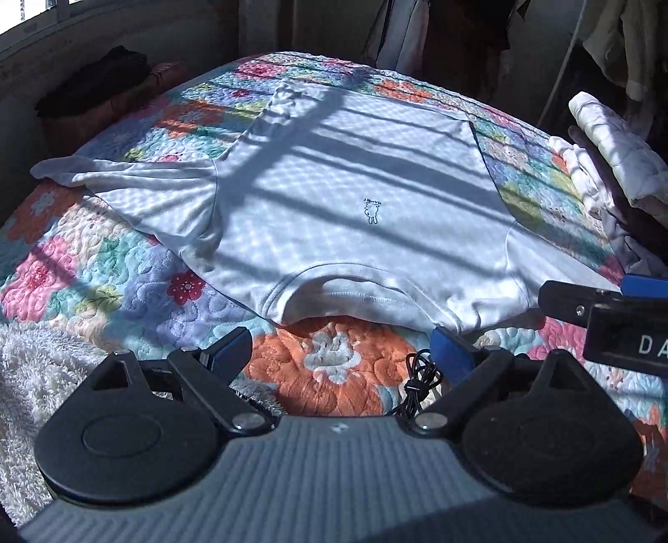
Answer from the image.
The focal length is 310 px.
| the white long-sleeved shirt at (342,201) camera range | 0.43 m |
| Euclidean distance the white long-sleeved shirt at (342,201) to the floral quilt at (326,368) | 0.23 m |
| distance point (505,194) to point (325,414) | 0.51 m |
